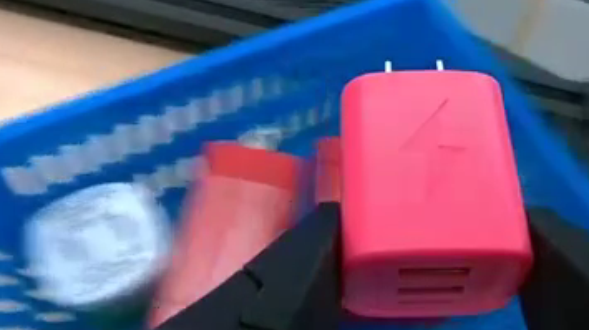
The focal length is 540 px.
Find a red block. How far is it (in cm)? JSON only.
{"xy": [437, 188], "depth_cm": 8.8}
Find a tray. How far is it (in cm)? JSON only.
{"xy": [90, 173], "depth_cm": 14.0}
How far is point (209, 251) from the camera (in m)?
0.131
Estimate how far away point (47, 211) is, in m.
0.136
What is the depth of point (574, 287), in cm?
7.6
